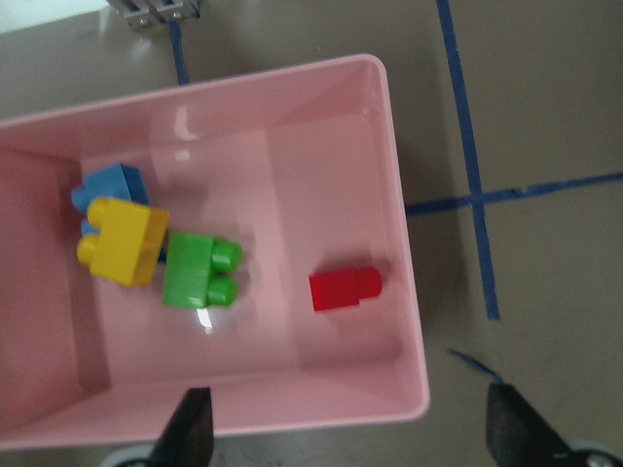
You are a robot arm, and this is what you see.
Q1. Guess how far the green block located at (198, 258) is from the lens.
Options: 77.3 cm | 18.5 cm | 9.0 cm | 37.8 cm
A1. 37.8 cm

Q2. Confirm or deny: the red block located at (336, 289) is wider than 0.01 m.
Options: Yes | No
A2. Yes

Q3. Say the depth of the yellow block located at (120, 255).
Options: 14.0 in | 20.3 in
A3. 14.0 in

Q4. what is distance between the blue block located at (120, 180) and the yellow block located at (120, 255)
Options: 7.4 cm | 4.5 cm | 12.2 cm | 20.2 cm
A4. 7.4 cm

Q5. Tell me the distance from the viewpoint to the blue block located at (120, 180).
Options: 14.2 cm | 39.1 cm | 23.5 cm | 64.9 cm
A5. 39.1 cm

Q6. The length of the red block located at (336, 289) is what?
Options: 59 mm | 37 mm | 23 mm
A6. 59 mm

